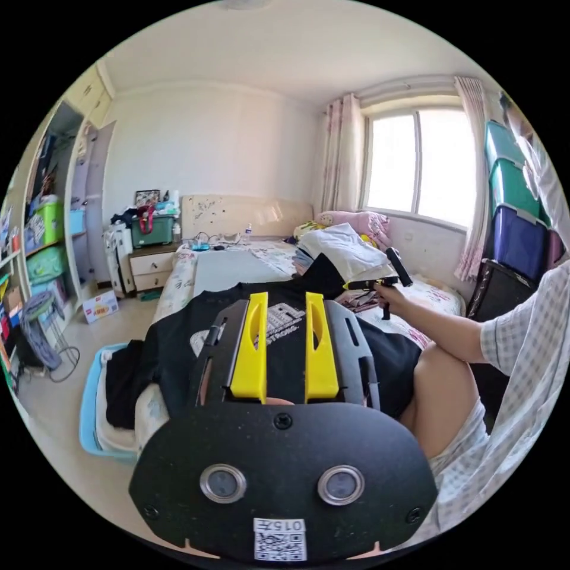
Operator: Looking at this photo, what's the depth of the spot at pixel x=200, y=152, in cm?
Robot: 150.2 cm.
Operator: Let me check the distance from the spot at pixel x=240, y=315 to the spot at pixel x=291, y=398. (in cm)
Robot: 25.7 cm.
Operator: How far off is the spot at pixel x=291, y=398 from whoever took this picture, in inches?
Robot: 10.7 in.
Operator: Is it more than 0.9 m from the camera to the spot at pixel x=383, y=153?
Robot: Yes.
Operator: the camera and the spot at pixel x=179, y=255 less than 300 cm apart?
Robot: Yes.
